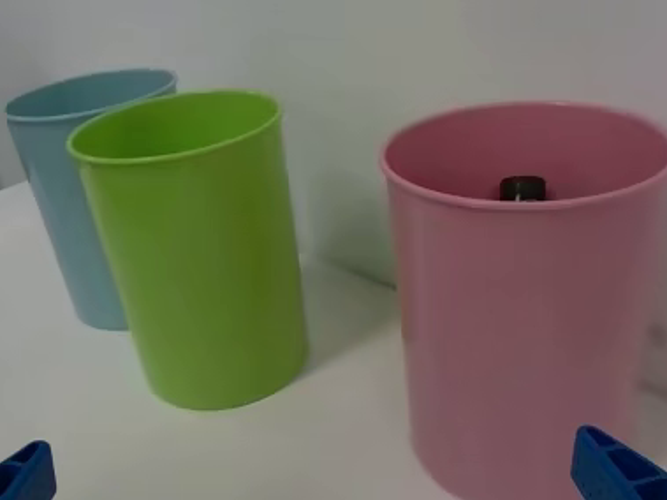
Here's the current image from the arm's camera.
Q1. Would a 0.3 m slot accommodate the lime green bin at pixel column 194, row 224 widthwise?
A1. yes

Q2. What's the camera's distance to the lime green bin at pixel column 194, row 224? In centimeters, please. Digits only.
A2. 48.5

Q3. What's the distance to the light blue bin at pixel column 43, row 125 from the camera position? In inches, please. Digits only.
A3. 23.1

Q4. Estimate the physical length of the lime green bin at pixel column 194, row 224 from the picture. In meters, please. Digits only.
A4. 0.266

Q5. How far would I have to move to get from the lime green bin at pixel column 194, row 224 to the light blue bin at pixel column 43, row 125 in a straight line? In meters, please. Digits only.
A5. 0.199

